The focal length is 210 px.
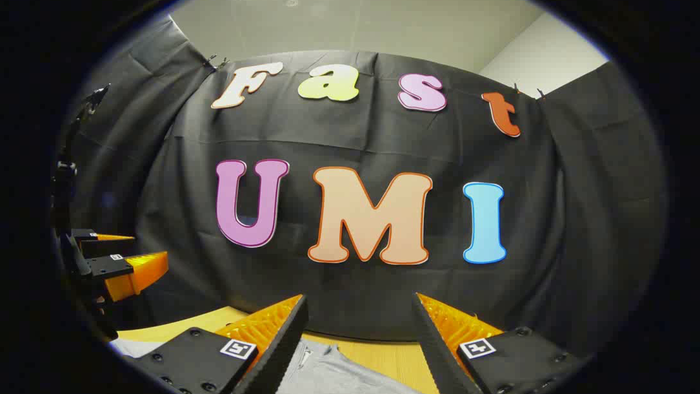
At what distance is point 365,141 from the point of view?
644 millimetres

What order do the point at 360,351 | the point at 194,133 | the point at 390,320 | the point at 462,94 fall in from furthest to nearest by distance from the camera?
the point at 462,94, the point at 194,133, the point at 390,320, the point at 360,351

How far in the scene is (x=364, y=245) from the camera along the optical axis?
0.573m

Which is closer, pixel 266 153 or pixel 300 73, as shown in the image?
pixel 266 153

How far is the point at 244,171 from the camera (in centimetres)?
61.9

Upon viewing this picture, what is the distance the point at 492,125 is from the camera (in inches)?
25.41

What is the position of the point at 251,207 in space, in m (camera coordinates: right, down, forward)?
(-0.309, 0.034, 0.600)

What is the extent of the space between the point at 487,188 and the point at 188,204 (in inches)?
41.21

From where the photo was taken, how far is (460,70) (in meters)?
0.731

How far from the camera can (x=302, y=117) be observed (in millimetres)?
664

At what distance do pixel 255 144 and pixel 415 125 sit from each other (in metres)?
0.551

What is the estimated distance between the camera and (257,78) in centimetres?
67.0

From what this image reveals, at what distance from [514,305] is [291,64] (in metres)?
1.397

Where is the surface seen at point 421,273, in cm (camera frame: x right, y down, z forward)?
(20.9, 25.3, 54.3)

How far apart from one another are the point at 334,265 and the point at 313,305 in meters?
0.170

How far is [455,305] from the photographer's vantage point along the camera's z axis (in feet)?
1.629

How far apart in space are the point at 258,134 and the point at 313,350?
0.793 m

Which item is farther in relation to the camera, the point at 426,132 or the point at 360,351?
the point at 426,132

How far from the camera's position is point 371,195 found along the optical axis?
602mm

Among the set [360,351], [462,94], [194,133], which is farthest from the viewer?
[462,94]

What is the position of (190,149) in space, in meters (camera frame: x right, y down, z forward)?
(-0.585, -0.205, 0.575)

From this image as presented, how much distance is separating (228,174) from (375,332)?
0.752 metres
